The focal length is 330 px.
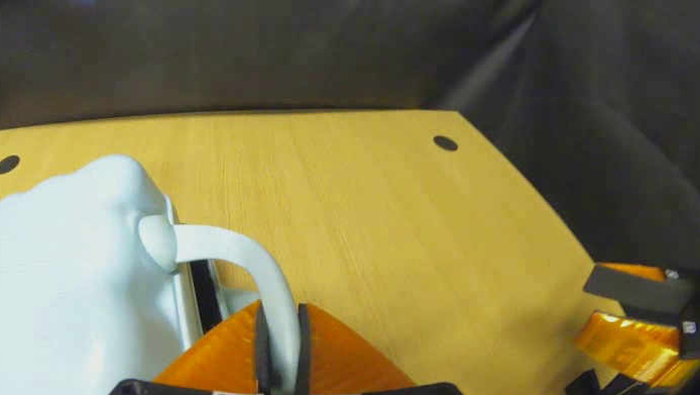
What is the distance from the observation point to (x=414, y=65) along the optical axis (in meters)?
0.636

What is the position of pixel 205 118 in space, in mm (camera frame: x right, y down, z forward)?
(-267, -166, 540)

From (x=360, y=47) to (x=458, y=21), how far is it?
0.244 m

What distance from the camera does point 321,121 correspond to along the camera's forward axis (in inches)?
24.21

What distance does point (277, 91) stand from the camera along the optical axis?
576 mm

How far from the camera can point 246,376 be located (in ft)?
0.271

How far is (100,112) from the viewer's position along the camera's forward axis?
0.454 m

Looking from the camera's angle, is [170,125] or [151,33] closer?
[151,33]

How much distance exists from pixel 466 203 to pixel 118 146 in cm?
59.4

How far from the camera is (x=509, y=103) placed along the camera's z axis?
2.834 feet

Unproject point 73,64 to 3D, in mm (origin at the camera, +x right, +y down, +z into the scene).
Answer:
(-462, -256, 352)

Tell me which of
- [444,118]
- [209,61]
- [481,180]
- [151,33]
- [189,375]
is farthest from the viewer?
[444,118]

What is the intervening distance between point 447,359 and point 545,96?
3.015ft

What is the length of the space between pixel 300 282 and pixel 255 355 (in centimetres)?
25.4

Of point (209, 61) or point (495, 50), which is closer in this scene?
point (209, 61)

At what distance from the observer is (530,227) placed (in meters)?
0.515

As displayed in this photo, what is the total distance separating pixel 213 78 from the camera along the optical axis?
50.2 centimetres
